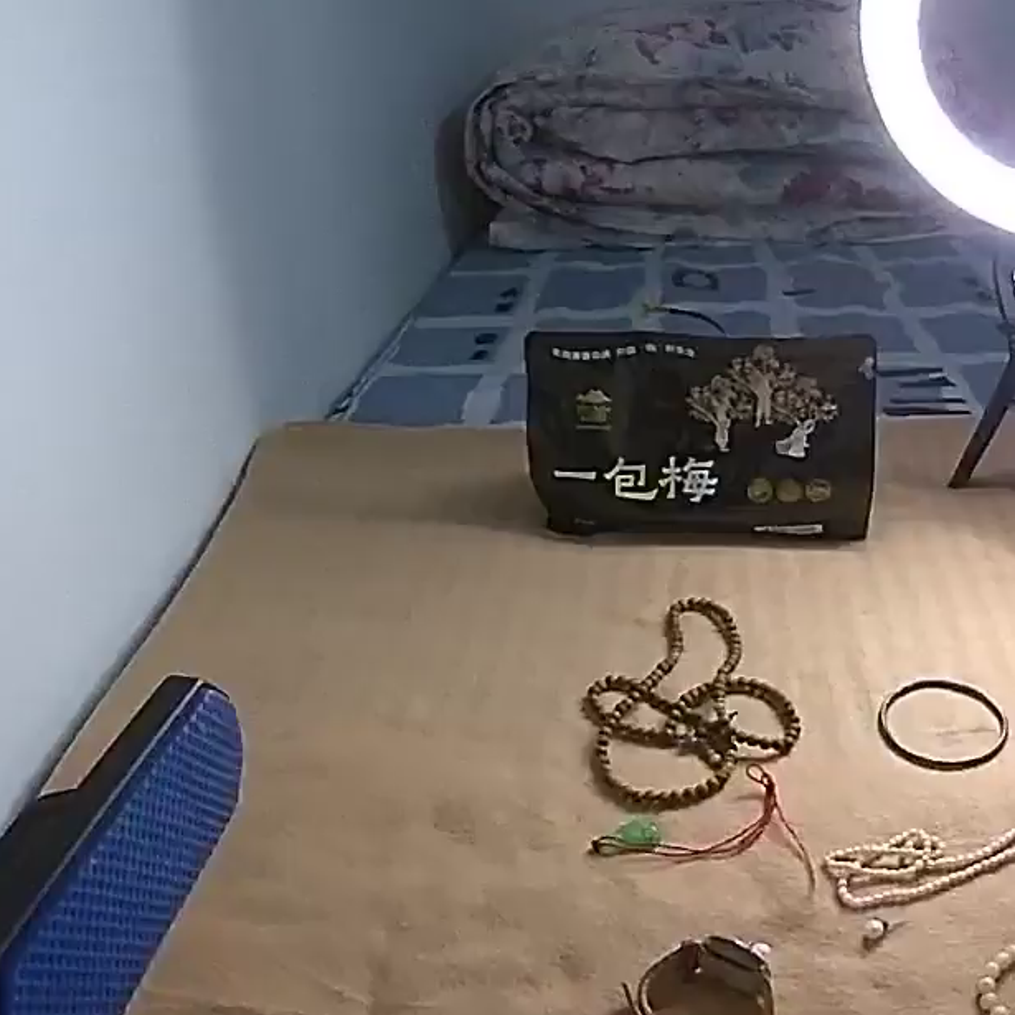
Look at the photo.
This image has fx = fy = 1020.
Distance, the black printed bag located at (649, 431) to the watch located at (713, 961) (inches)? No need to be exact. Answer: 15 inches
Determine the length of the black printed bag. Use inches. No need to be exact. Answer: 9 inches
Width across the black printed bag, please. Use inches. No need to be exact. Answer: 5 inches
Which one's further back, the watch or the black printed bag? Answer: the black printed bag
